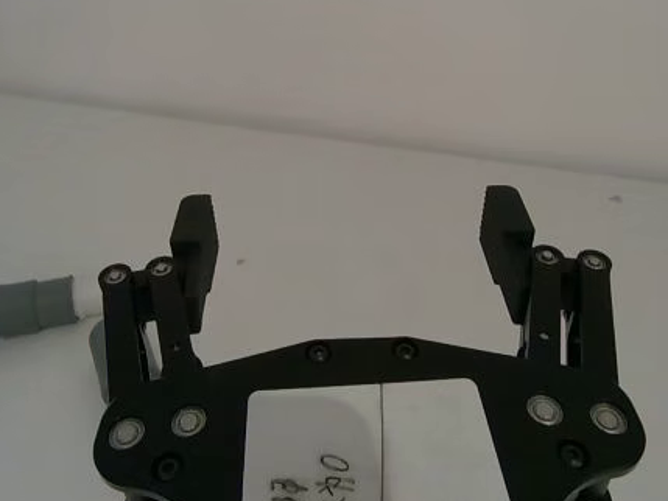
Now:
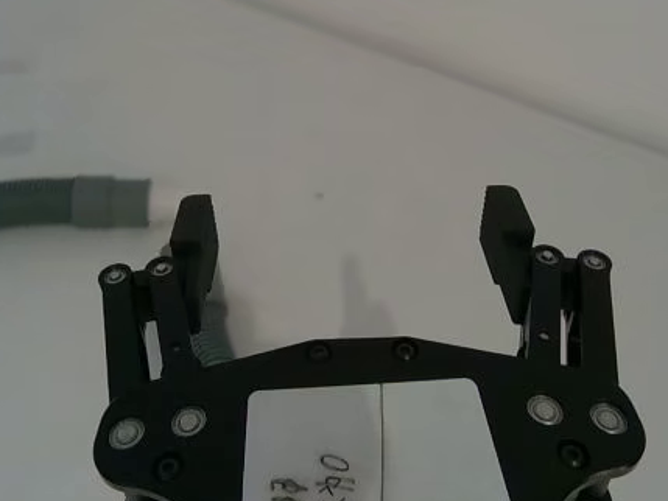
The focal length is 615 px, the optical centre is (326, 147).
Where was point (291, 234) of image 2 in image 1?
[219, 302]
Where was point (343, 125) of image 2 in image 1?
[256, 195]
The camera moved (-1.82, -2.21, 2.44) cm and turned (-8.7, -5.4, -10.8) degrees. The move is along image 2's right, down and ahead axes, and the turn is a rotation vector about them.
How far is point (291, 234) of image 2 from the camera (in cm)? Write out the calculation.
Same point in image 1: (219, 302)
Lens distortion: small
Without the rotation = (219, 302) rotated by (8.7, 5.4, 10.8) degrees = (262, 188)
Disparity in y = 188 − 234 = -46 px
Pixels from centre = 188 − 147 = 41 px
Depth = (focal length × move down − pixels from centre × move ahead) ÷ disparity = (615 × (-2.21) − 41 × 2.44) ÷ (-46) = (-1359.15 − 100.04) ÷ (-46) = -1459.19 ÷ (-46) = 31.7 cm
